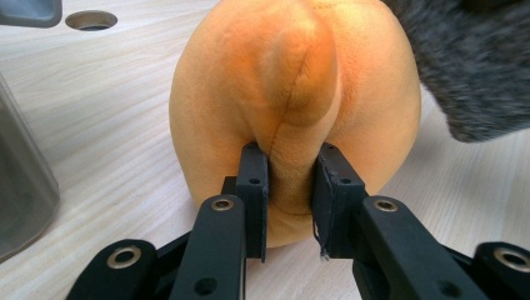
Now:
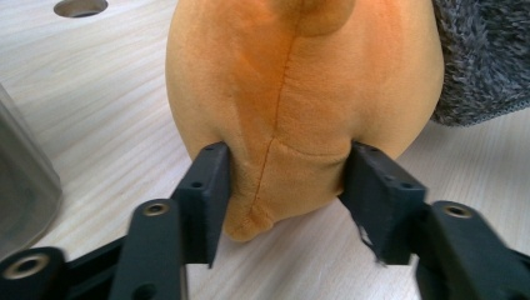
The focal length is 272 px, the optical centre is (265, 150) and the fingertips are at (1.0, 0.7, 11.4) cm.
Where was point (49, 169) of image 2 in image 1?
[50, 175]
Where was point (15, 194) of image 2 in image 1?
[15, 197]
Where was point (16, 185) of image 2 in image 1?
[16, 189]
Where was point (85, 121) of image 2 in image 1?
[87, 132]
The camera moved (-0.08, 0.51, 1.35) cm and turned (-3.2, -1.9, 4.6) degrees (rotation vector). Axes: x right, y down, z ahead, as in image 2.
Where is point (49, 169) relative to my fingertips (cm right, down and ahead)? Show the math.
Match in image 1: (50, 175)
Lens distortion: small
Corrected for the turn = (50, 175) rotated by (3.2, 1.9, -4.6) degrees = (67, 176)
Shift in x = 67 - 49 = 18 px
Pixels from centre = 67 - 265 = -198 px
Depth = (focal length · move right - pixels from centre · move ahead) / shift = (272 · (-0.08) - (-198) · 1.35) / 18 = (-21.76 - (-267.3)) / 18 = 245.54 / 18 = 13.6 cm
Right of the camera = (x - centre x) · depth / focal length = (49 - 265) · 13.6 / 272 = -10.8 cm
Down from the camera = (y - centre y) · depth / focal length = (169 - 150) · 13.6 / 272 = 0.9 cm
From the fingertips = (right, down, depth) - fingertips = (-10.8, 0.9, 13.6) - (1.0, 0.7, 11.4) = (-11.8, 0.2, 2.2) cm
Between the fingers? no
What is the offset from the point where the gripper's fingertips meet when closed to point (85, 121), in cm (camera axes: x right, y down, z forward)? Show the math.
Match in image 1: (87, 132)
Lens distortion: small, but the parallax is too slight for a reliable depth
Depth ≈ 17.8 cm
Right of the camera = (x - centre x) · depth / focal length = (85 - 265) · 17.8 / 272 = -11.8 cm
Down from the camera = (y - centre y) · depth / focal length = (121 - 150) · 17.8 / 272 = -1.9 cm
From the fingertips = (right, down, depth) - fingertips = (-11.8, -1.9, 17.8) - (1.0, 0.7, 11.4) = (-12.8, -2.6, 6.4) cm
Between the fingers? no
